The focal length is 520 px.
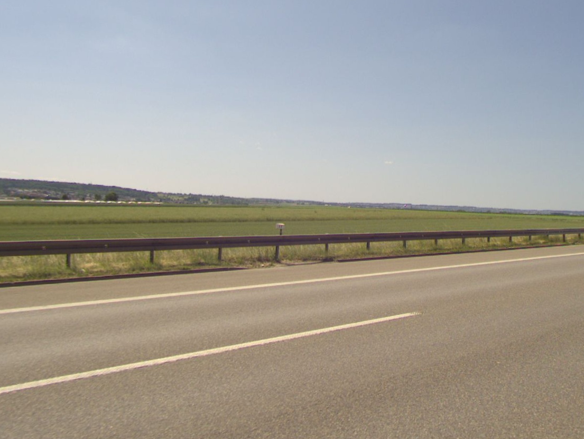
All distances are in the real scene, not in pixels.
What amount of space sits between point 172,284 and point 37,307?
320 cm

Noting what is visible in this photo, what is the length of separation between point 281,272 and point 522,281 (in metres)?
5.69

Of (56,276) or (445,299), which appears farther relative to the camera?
(56,276)

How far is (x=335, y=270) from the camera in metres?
13.8

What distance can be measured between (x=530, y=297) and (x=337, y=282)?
3.97m

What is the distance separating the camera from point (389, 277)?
12563 millimetres

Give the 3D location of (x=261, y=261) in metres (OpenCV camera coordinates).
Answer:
(-0.89, 1.19, 15.65)

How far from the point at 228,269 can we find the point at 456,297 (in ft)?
20.5

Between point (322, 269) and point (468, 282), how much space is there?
401 cm

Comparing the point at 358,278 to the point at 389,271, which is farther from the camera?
the point at 389,271

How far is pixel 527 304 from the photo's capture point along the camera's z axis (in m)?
8.74

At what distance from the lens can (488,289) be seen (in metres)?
10.5

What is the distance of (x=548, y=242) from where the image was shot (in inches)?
1000

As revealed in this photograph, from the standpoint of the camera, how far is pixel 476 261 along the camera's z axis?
655 inches

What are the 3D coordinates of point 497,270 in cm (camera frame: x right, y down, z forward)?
(560, 134, 1421)

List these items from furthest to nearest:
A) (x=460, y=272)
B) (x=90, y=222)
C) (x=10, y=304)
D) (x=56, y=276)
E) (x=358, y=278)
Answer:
1. (x=90, y=222)
2. (x=460, y=272)
3. (x=358, y=278)
4. (x=56, y=276)
5. (x=10, y=304)

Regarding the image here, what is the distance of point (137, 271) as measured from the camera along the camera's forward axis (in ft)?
40.4

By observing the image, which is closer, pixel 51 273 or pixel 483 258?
pixel 51 273

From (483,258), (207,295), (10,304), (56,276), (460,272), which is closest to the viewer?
(10,304)

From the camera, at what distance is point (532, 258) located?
18.1 m

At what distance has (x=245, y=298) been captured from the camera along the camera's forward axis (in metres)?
9.30

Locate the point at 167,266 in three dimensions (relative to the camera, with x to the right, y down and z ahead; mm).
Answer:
(-3050, 1117, 13012)

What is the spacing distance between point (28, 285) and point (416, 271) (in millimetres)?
9060
